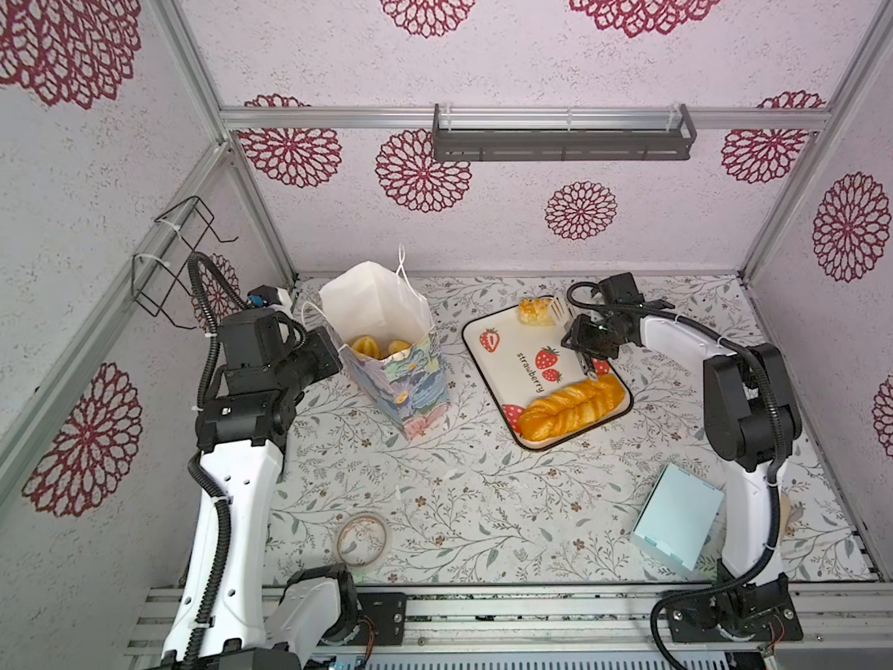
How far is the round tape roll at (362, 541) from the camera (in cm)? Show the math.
Actual size: about 8.8 cm
Edge pixels: (336, 541), (387, 541)
Apparent size = 387 - 336 = 51 px
Focal length: about 490 px
Depth = focal length * actual size / apparent size = 490 * 8.8 / 51 = 84.5 cm
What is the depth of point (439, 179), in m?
1.077
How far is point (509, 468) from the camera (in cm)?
92.2
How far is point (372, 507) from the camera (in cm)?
87.7
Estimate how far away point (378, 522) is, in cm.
83.8
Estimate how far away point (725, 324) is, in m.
1.143
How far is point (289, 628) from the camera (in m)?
0.515
